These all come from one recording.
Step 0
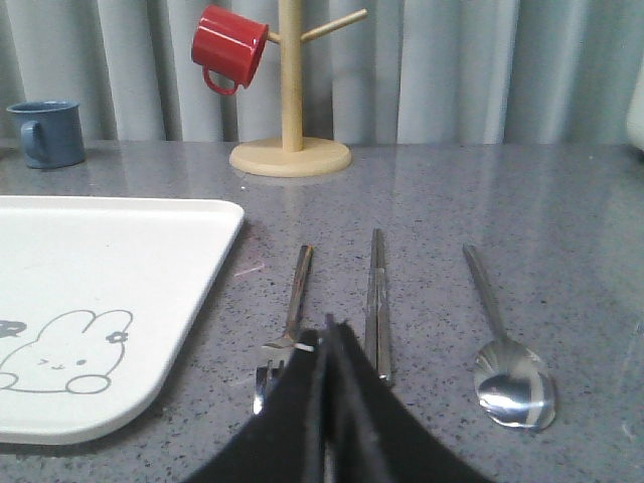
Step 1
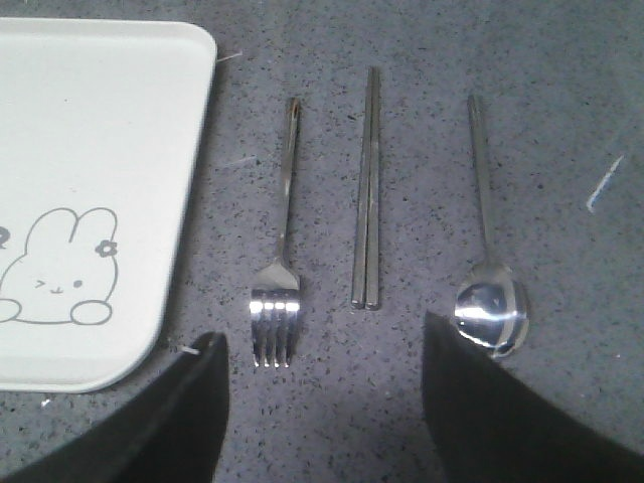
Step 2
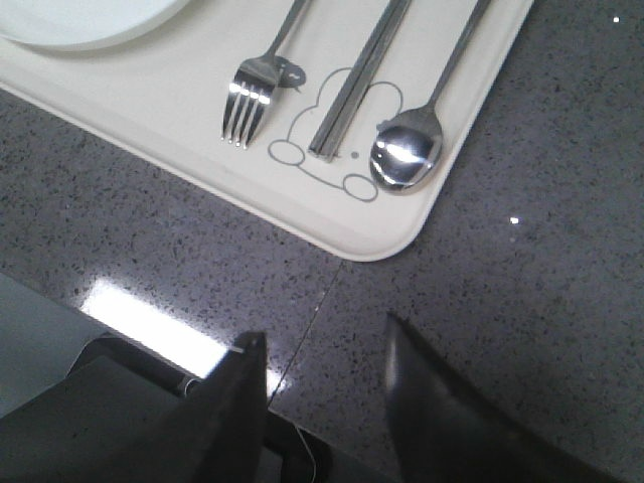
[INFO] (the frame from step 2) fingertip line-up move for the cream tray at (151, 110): left 103 mm, up 34 mm
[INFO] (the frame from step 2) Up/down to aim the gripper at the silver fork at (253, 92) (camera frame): up
